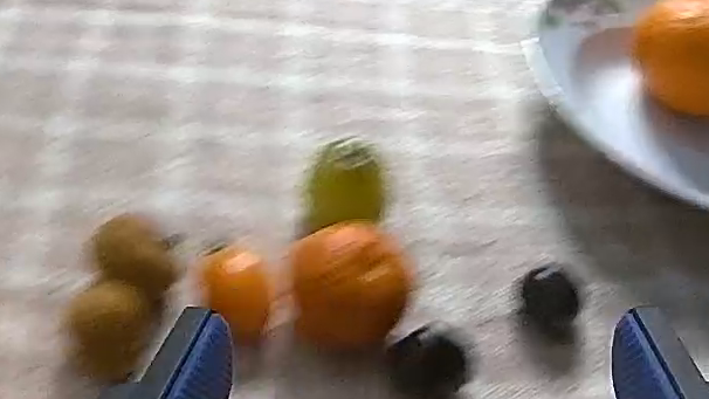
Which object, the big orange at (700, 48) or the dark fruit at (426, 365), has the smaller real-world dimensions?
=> dark fruit
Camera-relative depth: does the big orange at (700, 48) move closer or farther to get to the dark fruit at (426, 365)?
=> closer
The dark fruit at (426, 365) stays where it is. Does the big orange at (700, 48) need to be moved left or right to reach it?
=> left
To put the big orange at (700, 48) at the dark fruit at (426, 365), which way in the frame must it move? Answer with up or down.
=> down
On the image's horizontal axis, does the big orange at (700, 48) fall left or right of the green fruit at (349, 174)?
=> right
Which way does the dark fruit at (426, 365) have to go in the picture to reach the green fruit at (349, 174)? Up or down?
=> up
